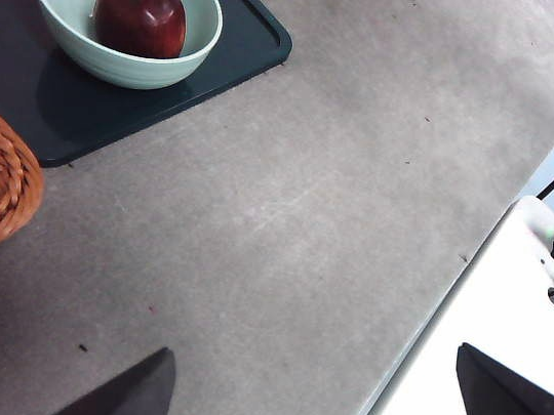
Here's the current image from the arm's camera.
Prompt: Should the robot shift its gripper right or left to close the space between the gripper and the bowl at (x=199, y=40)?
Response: Left.

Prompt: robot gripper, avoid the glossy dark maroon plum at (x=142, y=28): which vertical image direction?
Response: Down.

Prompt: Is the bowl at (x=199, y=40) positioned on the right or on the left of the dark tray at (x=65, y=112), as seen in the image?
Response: Right.

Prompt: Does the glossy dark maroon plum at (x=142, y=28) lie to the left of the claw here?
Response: Yes.

